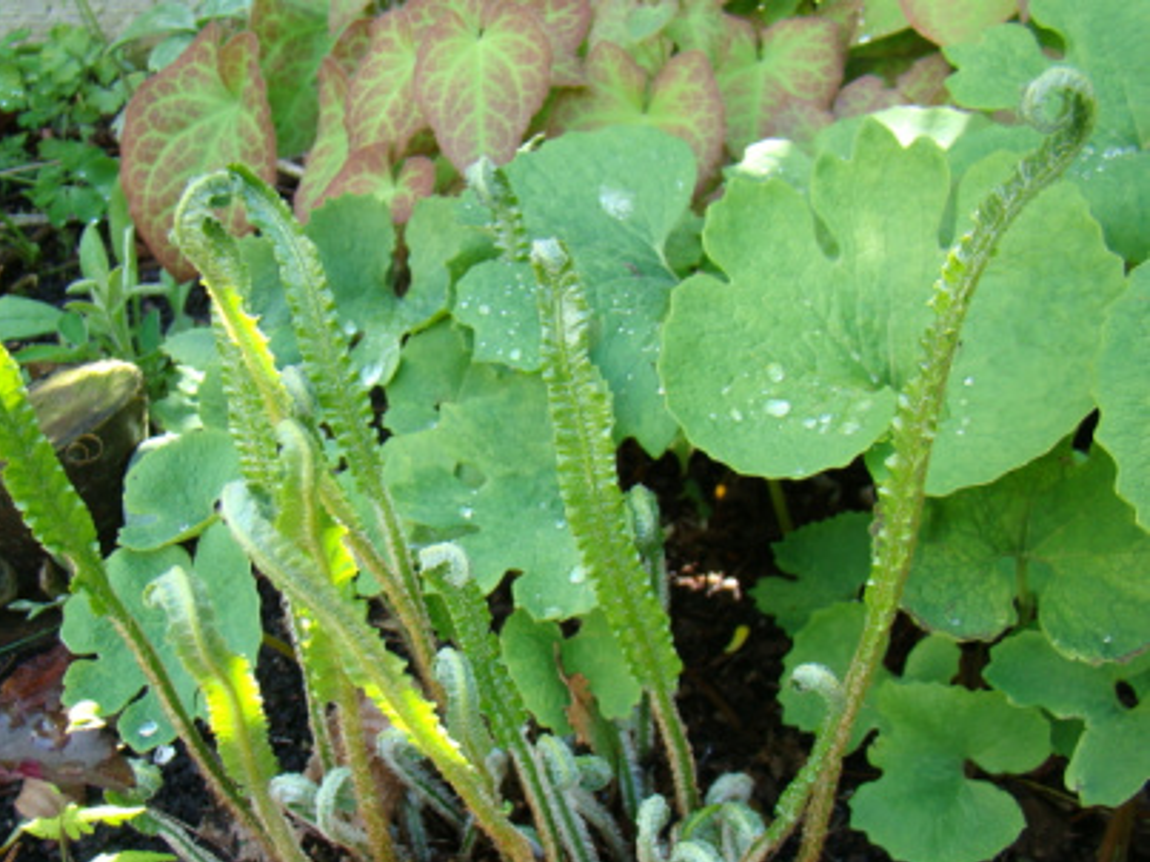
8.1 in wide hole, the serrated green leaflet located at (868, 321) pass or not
yes
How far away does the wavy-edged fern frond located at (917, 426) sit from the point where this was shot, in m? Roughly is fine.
The wavy-edged fern frond located at (917, 426) sits about 0.48 m away.
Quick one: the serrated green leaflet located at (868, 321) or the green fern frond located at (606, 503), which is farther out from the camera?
The serrated green leaflet is the more distant one.
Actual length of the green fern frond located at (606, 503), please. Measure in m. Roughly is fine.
About 0.16 m.
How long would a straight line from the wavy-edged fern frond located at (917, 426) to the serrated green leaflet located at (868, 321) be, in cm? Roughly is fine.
It's about 13 cm.
